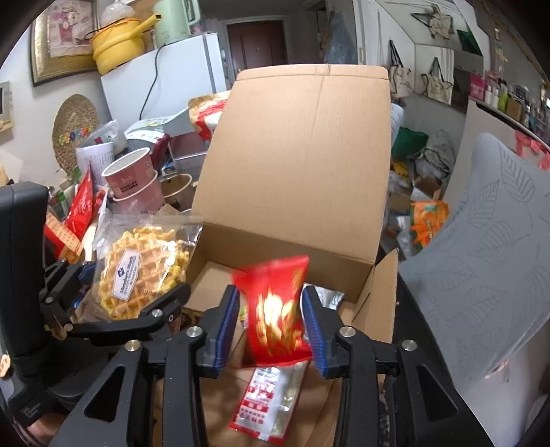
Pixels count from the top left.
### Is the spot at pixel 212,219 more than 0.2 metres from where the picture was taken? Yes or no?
yes

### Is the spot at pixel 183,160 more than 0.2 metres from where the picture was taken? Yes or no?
yes

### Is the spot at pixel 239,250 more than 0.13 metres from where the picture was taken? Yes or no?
yes

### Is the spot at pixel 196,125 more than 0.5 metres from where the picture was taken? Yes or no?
no

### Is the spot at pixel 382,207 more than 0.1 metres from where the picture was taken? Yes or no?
yes

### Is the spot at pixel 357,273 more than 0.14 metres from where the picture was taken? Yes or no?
yes

